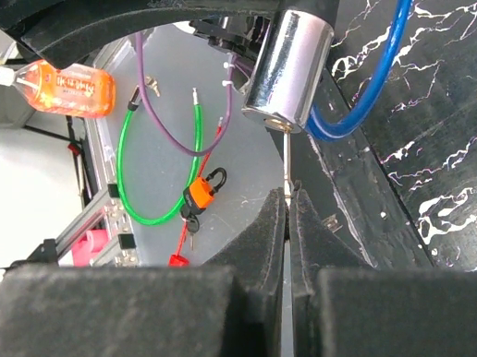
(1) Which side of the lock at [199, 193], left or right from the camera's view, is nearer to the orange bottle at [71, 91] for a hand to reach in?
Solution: Left
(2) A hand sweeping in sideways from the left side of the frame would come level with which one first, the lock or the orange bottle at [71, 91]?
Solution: The orange bottle
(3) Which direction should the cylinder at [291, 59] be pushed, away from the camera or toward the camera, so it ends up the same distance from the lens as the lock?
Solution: Away from the camera
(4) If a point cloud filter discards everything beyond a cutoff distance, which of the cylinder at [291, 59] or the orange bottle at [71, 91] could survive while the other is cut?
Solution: The cylinder
